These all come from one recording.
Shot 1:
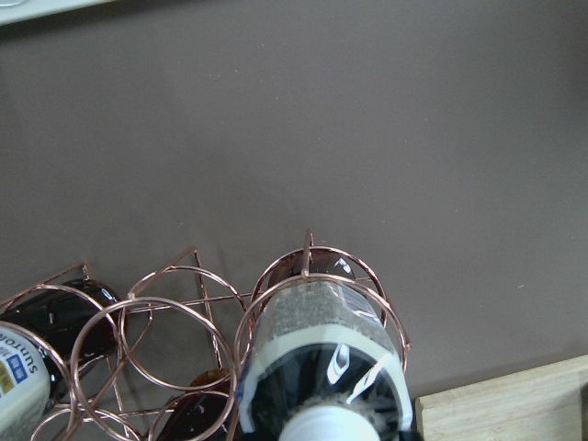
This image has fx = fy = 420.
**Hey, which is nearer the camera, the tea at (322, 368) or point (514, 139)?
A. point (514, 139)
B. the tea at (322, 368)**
B

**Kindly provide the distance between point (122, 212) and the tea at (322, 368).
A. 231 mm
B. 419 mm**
A

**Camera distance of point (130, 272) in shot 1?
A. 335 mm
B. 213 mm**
A

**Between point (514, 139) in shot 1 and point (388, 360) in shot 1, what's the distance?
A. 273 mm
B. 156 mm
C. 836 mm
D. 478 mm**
A

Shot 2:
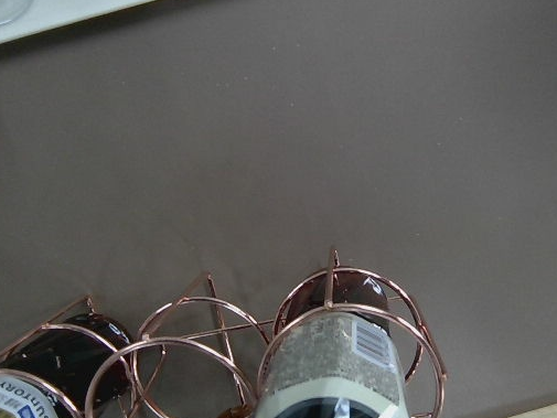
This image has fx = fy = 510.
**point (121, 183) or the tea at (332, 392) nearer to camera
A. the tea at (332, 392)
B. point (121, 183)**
A

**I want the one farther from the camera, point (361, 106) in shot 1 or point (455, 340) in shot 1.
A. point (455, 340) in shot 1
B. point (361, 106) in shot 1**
A

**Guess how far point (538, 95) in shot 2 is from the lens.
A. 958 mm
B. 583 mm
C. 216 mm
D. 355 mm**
D

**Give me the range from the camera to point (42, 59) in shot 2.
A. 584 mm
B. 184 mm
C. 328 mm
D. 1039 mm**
C

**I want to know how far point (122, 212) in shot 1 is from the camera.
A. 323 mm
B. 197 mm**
A

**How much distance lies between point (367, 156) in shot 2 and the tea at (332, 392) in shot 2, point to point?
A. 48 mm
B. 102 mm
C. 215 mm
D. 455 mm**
C

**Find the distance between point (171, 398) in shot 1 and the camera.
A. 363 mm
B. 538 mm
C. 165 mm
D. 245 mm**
A

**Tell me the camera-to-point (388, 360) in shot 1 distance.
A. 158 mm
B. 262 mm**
A

